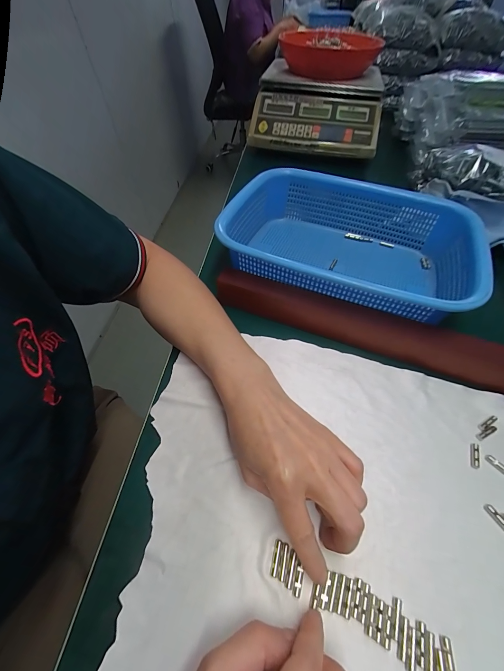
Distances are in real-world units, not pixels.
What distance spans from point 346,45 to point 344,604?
31.87 inches

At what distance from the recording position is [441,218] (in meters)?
0.35

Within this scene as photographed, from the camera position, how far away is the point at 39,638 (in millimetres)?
282

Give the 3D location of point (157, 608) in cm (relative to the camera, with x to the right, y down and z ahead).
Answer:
(-6.1, 17.6, 17.4)

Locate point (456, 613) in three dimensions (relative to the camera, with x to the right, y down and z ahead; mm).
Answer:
(131, 178, 173)

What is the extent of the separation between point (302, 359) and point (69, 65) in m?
1.51

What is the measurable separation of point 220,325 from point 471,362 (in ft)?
0.82

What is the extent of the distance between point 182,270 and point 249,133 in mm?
420

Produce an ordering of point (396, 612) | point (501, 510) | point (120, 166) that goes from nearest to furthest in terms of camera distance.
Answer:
1. point (396, 612)
2. point (501, 510)
3. point (120, 166)

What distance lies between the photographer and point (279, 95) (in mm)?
540

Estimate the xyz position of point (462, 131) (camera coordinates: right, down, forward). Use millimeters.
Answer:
(358, -346, 459)

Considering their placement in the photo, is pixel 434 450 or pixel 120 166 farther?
pixel 120 166

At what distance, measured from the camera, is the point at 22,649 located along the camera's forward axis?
0.28 m

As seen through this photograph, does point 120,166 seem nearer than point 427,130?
No

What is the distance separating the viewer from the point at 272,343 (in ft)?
0.98

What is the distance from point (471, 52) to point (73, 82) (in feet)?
4.45

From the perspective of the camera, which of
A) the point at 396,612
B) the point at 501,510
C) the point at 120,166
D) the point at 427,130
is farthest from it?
the point at 120,166

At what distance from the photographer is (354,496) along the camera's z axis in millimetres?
173

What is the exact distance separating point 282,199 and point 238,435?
35.3 cm

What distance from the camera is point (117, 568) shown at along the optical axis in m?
0.18

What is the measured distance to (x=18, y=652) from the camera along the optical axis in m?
0.28

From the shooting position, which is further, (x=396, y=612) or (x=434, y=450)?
(x=434, y=450)

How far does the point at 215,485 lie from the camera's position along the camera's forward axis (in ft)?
0.71
